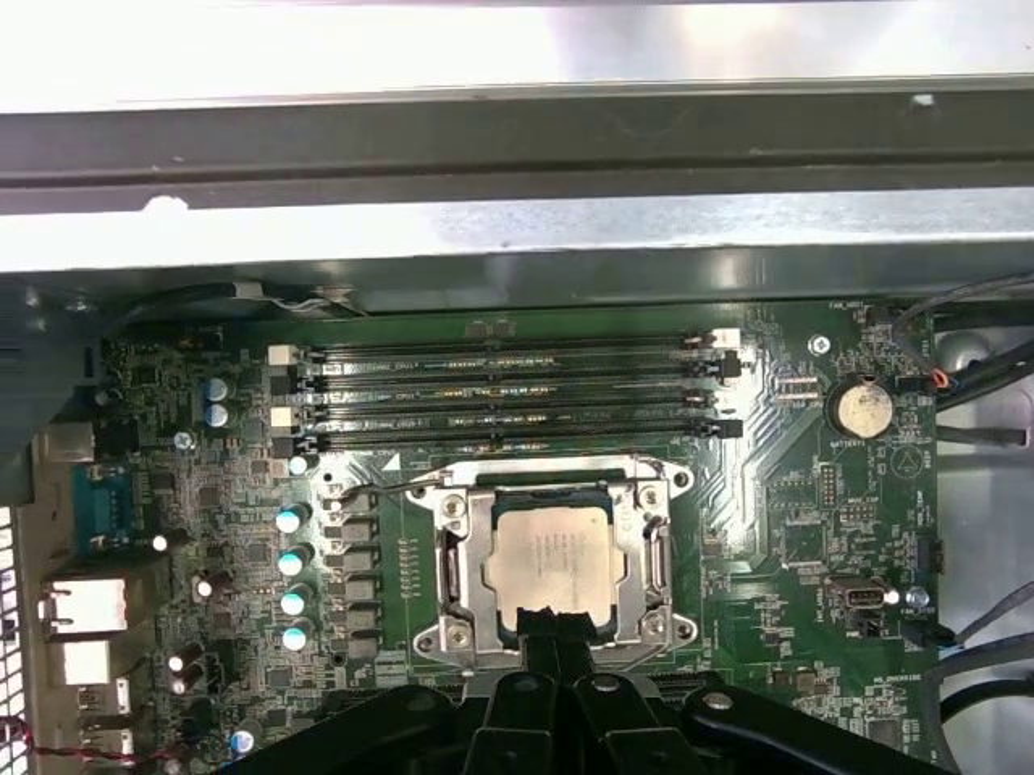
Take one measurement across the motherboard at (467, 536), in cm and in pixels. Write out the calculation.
Actual size ≈ 30.9 cm
Edge pixels: (76, 543), (935, 528)
Size in the image = √((935 − 76)² + (543 − 528)²) = 859 px
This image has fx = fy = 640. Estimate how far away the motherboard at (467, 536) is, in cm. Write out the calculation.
Depth = focal length × actual size ÷ size in the image = 640 × 30.9 ÷ 859 = 23.0 cm
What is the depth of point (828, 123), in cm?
8.0
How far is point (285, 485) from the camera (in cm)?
23.1
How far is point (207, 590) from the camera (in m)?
0.22
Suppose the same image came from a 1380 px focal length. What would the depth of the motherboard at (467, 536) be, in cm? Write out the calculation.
Depth = focal length × actual size ÷ size in the image = 1380 × 30.9 ÷ 859 = 49.6 cm
